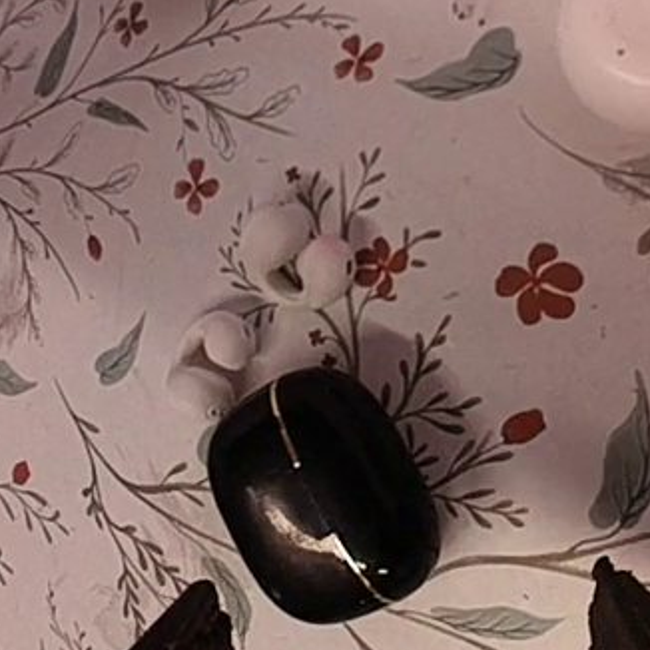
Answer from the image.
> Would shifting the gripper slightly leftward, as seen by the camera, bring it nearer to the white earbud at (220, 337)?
yes
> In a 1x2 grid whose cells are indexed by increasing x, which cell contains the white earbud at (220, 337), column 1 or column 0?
column 0
